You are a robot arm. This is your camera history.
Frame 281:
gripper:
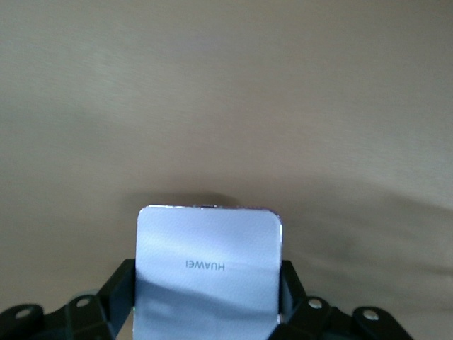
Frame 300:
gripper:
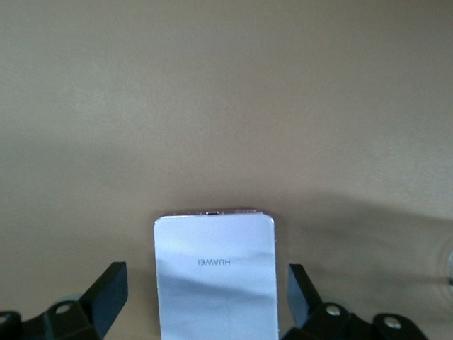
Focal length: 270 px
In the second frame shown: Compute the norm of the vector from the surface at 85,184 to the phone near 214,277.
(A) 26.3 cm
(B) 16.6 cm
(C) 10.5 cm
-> C
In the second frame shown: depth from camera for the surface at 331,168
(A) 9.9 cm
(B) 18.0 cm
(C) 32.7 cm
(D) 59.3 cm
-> B
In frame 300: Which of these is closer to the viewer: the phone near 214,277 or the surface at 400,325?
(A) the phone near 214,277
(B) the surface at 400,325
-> B
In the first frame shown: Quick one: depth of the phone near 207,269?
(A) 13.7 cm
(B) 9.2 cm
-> A
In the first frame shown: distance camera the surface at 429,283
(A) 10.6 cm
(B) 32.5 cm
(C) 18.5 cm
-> C
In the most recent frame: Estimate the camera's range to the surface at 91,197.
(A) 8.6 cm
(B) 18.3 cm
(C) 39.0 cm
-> B
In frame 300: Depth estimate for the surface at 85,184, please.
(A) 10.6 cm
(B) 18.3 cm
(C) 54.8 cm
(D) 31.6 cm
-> B
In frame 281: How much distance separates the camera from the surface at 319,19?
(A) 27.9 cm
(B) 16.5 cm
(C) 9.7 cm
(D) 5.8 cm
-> B
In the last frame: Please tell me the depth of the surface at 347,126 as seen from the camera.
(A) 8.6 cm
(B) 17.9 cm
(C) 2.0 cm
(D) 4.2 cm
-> B
